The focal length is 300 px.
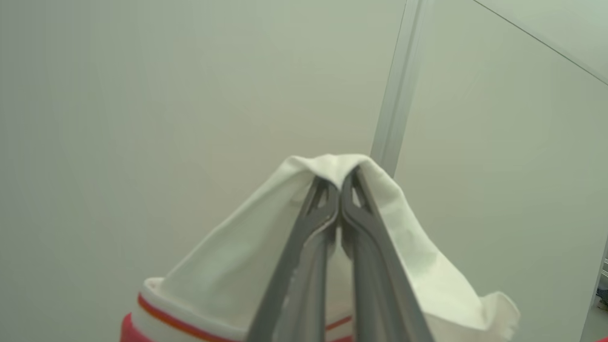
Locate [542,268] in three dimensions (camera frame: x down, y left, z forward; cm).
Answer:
(26.6, -64.2, 74.6)

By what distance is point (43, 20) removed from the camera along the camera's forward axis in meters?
0.34

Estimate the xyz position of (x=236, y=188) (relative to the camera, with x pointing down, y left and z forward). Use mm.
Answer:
(25, 97, 445)

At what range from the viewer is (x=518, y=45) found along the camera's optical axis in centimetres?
59.9

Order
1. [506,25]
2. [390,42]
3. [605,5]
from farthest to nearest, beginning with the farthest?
[605,5] > [506,25] > [390,42]

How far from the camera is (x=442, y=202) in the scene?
60.2 cm

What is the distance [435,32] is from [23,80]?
0.62 metres

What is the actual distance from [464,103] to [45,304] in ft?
2.46

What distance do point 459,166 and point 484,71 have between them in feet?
0.68

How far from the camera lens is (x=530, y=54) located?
0.61m

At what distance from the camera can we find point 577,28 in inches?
25.65

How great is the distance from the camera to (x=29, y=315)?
393 millimetres

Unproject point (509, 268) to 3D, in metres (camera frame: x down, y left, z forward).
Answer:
(0.246, -0.513, 0.703)

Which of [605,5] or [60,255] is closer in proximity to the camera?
[60,255]

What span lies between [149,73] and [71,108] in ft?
0.32

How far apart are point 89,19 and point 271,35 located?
22.0 centimetres

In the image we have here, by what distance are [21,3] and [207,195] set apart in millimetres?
304

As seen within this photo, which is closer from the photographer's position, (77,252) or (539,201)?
(77,252)

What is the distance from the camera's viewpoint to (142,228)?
41.5 centimetres

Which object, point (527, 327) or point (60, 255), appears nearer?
point (60, 255)

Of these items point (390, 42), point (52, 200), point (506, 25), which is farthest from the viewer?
point (506, 25)

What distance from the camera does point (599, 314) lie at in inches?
77.01

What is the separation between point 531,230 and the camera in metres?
0.70
